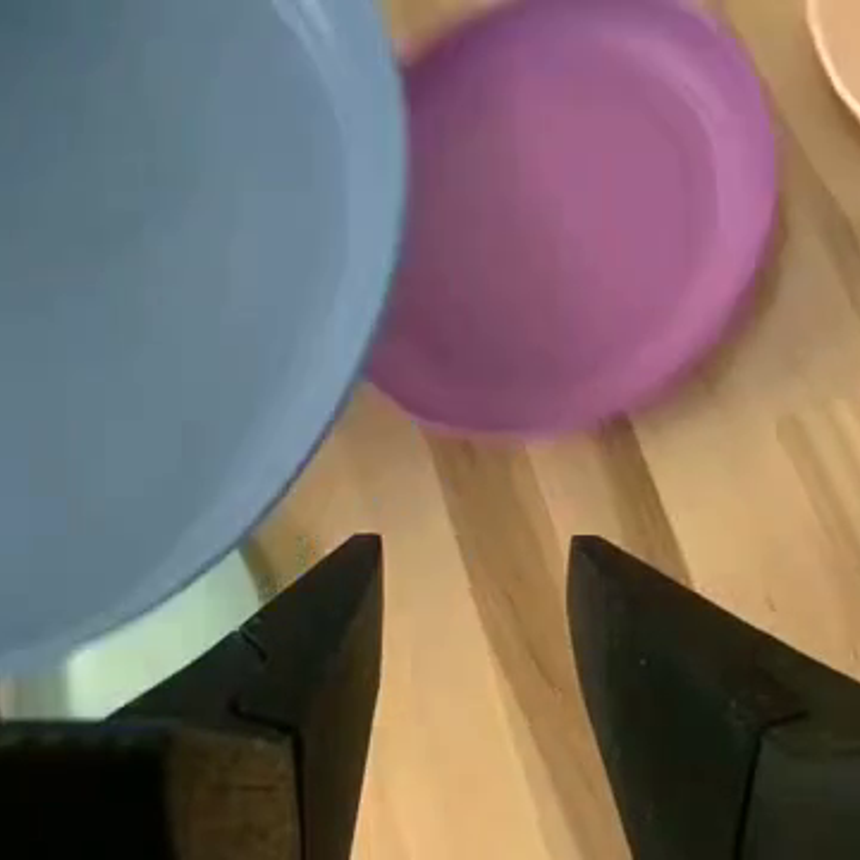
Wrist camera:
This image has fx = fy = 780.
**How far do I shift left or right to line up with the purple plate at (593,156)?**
Right: 6.4 centimeters.

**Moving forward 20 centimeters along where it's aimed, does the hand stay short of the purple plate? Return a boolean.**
True

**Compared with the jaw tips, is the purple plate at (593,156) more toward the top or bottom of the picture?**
Top.

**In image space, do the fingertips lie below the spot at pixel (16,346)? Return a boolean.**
True.

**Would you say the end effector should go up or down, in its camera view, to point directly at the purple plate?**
Up.

